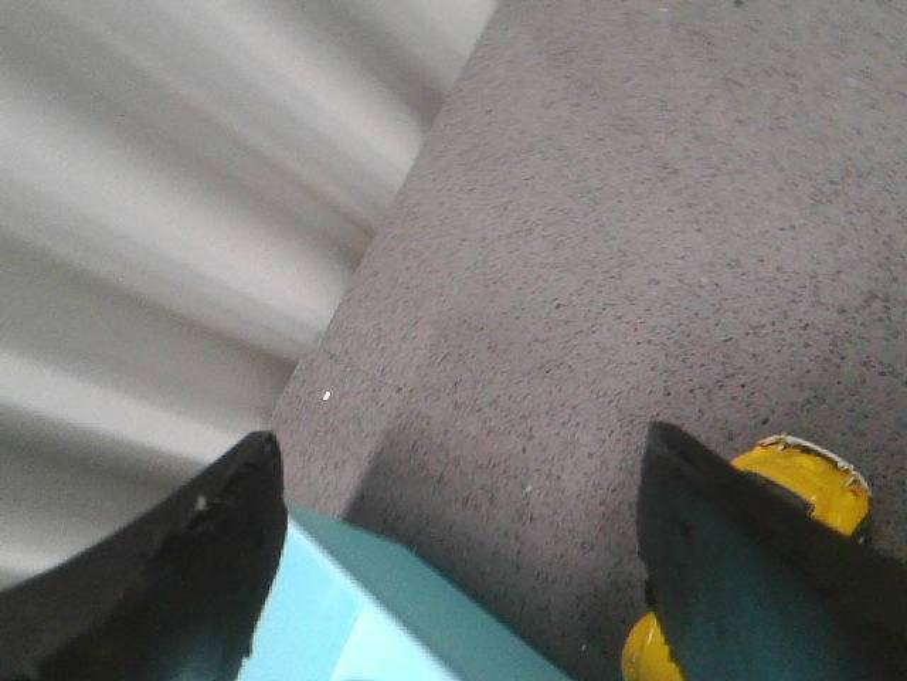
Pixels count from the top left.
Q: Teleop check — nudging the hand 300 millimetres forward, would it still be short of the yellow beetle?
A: no
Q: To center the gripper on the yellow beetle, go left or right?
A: right
